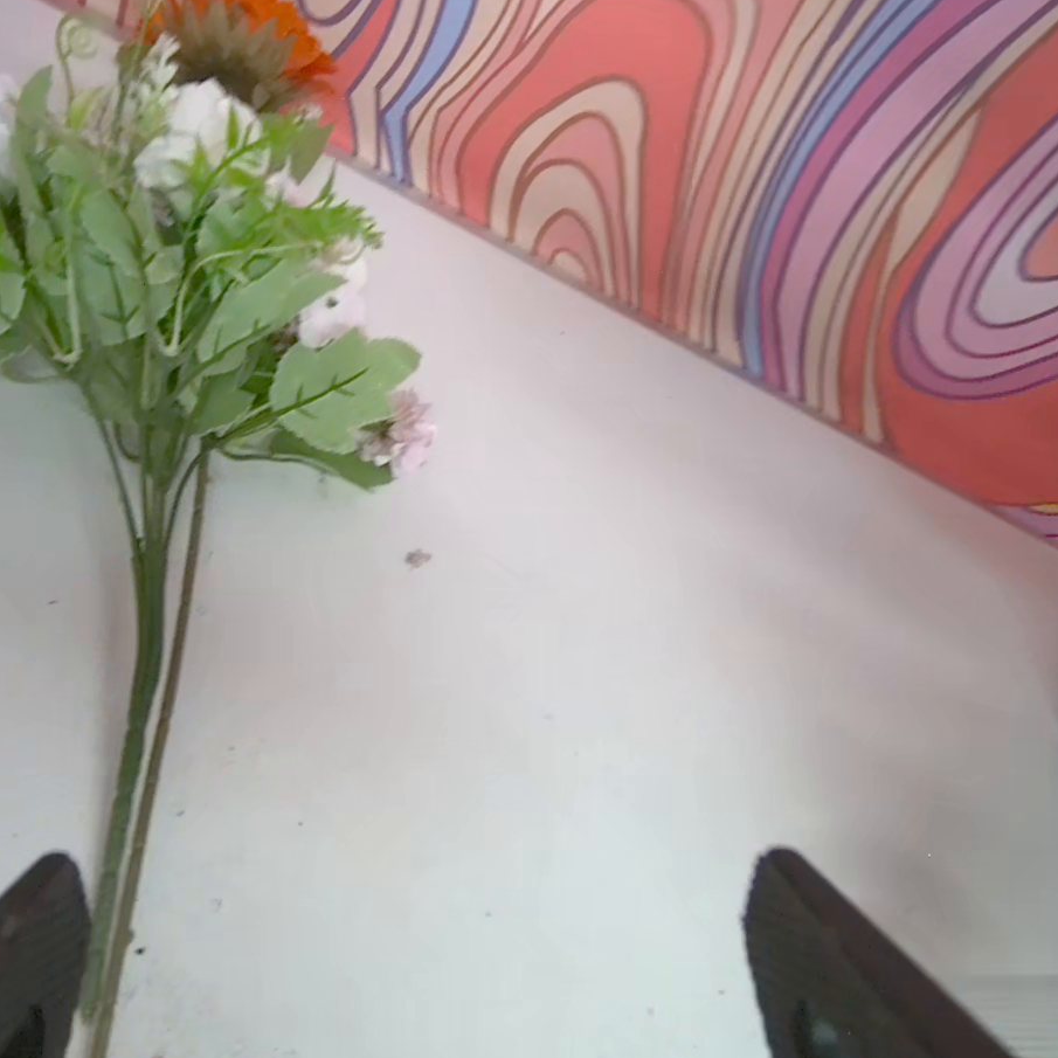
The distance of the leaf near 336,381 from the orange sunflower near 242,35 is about 184 millimeters.
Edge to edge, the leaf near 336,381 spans 48 millimeters.
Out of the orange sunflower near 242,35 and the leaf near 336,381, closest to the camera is the leaf.
